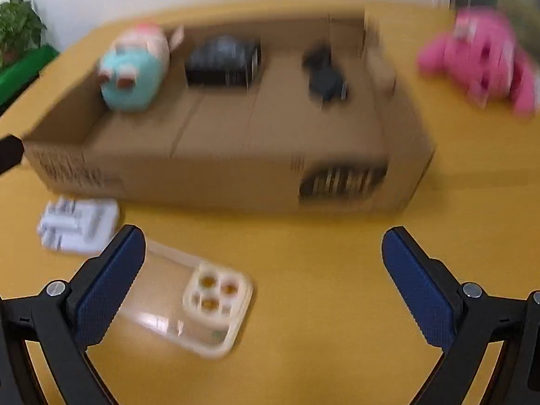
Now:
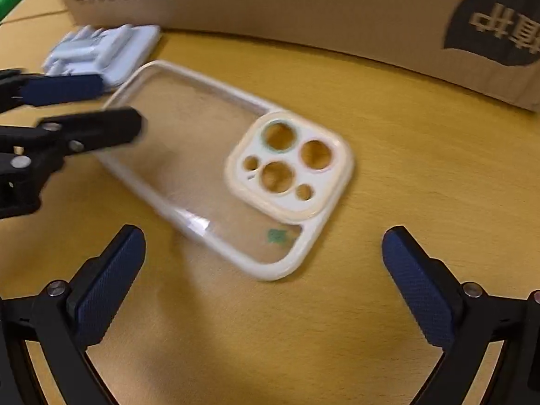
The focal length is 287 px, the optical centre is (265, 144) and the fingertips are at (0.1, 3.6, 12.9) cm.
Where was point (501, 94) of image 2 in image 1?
[355, 214]
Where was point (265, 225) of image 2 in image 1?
[209, 330]
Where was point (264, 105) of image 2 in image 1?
[196, 261]
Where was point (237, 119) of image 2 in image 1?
[182, 272]
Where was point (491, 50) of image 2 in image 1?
[333, 201]
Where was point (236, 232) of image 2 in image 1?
[194, 335]
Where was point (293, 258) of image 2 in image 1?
[226, 345]
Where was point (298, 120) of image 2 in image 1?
[217, 268]
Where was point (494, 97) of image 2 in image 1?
[351, 216]
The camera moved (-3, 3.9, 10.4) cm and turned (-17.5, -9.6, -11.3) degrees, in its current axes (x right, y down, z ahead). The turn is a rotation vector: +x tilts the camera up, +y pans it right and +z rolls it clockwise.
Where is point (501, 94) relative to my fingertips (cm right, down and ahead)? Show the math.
Match in image 1: (355, 214)
Lens distortion: too large to triangulate
Estimated depth ≈ 13.3 cm
Right of the camera ≈ 14.9 cm
Down from the camera ≈ -3.1 cm
Offset = (right, down, depth) − fingertips = (14.9, -3.1, 13.3) − (0.1, 3.6, 12.9) = (14.8, -6.7, 0.4) cm
Is that point where the fingertips would close? no
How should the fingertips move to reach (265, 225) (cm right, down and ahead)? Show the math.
Match in image 1: (209, 330)
Lens distortion: too large to triangulate
Estimated depth ≈ 12.2 cm
Right of the camera ≈ 0.0 cm
Down from the camera ≈ 3.6 cm
Offset = (right, down, depth) − fingertips = (0.0, 3.6, 12.2) − (0.1, 3.6, 12.9) = (-0.1, 0.0, -0.7) cm
Is that point where the fingertips would close? yes
